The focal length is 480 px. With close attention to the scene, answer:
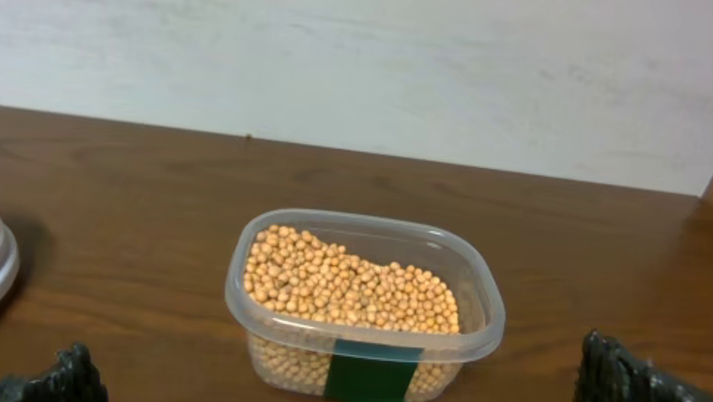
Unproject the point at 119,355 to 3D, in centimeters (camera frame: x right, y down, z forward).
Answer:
(-14.6, 9.5, 28.0)

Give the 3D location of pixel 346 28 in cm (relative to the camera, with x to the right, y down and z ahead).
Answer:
(-1.3, -19.5, 55.2)

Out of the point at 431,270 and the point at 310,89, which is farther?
the point at 310,89

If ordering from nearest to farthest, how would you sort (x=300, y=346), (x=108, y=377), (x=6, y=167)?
(x=300, y=346) < (x=108, y=377) < (x=6, y=167)

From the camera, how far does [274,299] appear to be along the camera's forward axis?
253 mm

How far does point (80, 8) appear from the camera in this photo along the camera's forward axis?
516 millimetres

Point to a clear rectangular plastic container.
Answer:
[441,373]

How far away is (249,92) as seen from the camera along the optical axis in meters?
0.58

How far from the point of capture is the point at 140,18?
526 mm

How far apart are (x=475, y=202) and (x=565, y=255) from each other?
4.38 inches

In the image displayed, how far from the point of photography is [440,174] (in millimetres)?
601

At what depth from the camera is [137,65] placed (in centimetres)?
55.0

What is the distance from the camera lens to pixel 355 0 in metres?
0.54

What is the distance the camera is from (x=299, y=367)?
0.858 ft

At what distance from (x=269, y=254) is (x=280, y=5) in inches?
13.96

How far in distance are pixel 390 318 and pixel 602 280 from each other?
27.7 cm

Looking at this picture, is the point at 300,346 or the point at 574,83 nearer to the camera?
the point at 300,346

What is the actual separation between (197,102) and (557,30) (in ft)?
1.42
